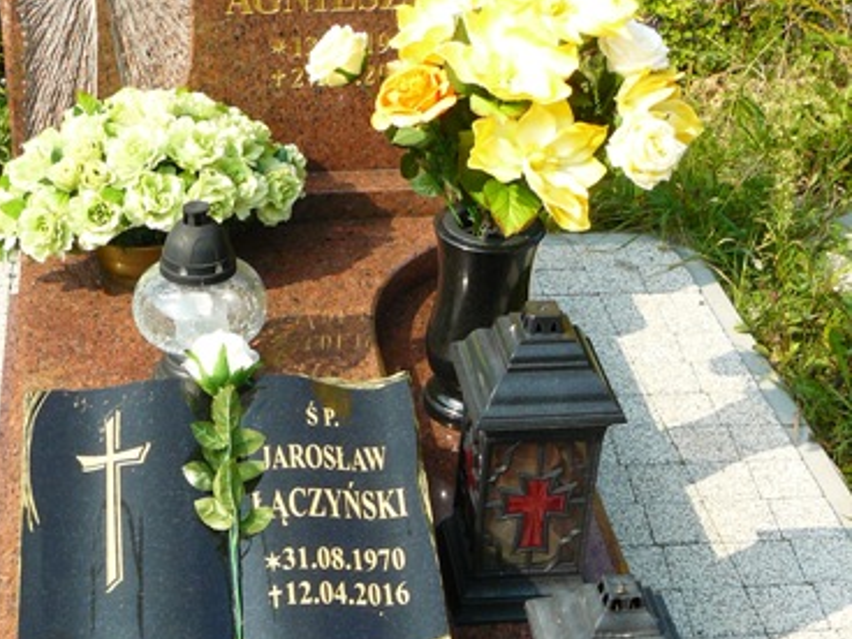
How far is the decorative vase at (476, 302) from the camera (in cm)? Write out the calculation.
Edge pixels: (488, 234), (457, 425)
Real span ≈ 27.6 cm
Span in pixels = sqrt((488 - 457)^2 + (425 - 234)^2) = 193 px
Focal length ≈ 1540 px
Distance = focal length * real span / span in pixels = 1540 * 27.6 / 193 = 220.2 cm
